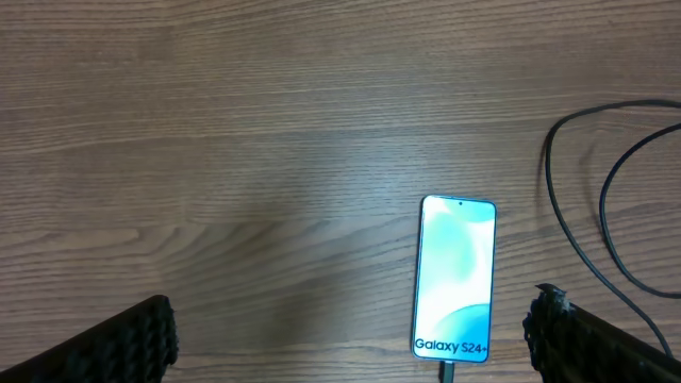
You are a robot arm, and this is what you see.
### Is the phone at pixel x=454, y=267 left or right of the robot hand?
Right.

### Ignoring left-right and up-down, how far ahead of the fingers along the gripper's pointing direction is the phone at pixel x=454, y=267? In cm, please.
Roughly 20 cm.

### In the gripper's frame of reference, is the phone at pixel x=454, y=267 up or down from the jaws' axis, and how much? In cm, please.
14 cm down.

